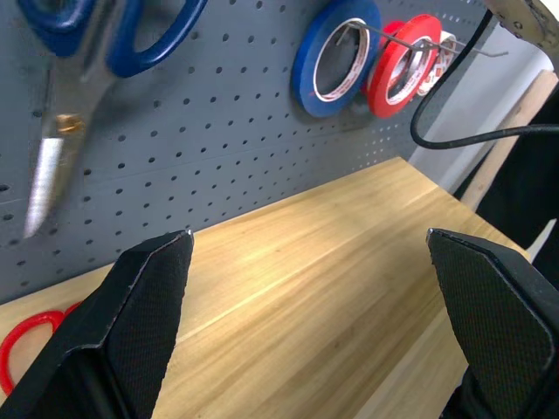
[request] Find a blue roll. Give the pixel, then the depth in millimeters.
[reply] (336, 57), 330mm
